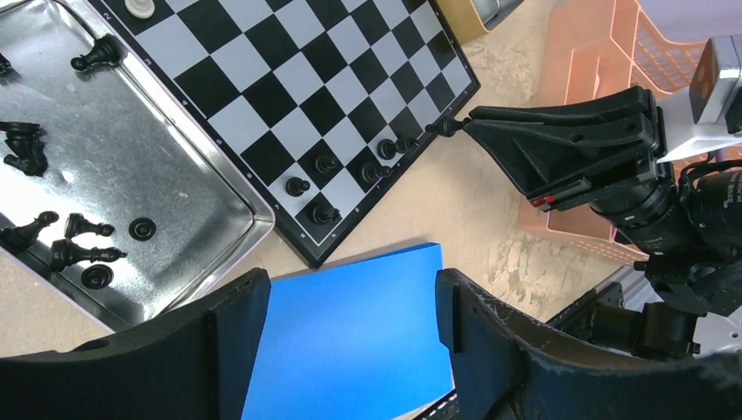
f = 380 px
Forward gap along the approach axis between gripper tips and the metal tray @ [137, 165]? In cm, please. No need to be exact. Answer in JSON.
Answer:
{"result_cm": 11}
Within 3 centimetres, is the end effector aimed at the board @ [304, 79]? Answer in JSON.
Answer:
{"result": false}
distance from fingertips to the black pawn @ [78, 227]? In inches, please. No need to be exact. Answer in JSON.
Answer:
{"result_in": 8}
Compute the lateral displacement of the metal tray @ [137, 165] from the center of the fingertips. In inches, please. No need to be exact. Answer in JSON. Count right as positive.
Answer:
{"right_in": -6}
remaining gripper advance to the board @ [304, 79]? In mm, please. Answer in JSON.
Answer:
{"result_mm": 204}
